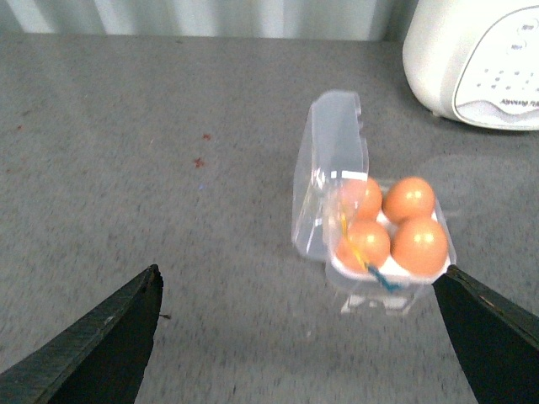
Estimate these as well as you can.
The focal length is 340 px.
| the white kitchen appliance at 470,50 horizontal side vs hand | Right |
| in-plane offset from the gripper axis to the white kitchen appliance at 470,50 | 20.3 centimetres right, 3.7 centimetres up |
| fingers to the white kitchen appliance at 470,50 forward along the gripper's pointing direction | 30.5 centimetres |
